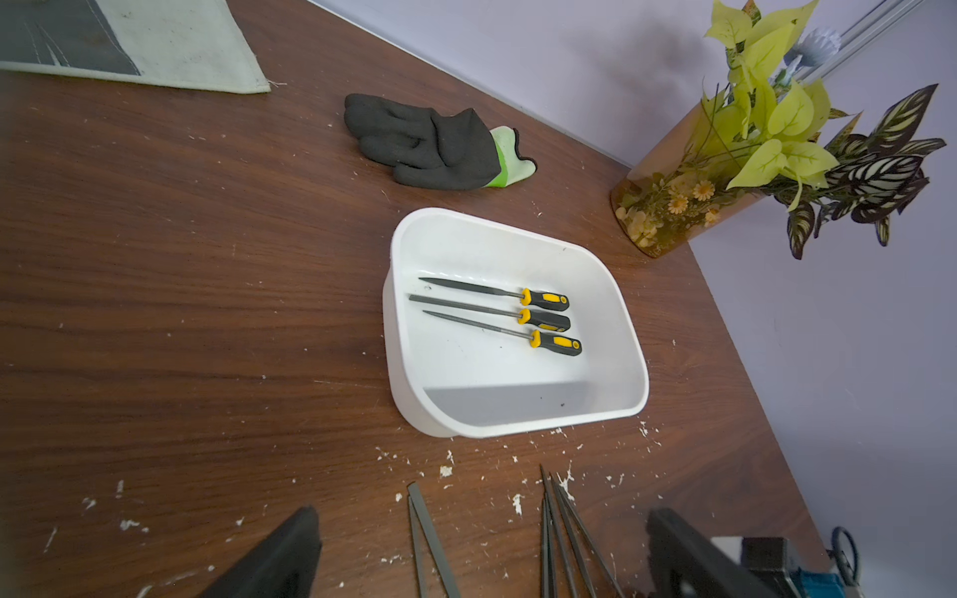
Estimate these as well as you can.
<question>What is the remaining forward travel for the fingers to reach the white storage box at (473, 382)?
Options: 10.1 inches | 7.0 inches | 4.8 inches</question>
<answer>7.0 inches</answer>
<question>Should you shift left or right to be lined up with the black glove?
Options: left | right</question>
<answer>left</answer>
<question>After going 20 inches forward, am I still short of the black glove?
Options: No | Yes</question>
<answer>No</answer>
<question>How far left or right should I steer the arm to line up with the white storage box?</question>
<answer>0.2 inches to the left</answer>
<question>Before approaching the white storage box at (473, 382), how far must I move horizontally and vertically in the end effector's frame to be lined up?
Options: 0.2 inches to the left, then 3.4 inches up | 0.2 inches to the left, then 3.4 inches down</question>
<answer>0.2 inches to the left, then 3.4 inches down</answer>
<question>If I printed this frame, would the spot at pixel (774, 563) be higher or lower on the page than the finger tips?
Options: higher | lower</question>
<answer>lower</answer>
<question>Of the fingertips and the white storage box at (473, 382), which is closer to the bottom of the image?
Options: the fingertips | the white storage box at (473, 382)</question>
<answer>the fingertips</answer>
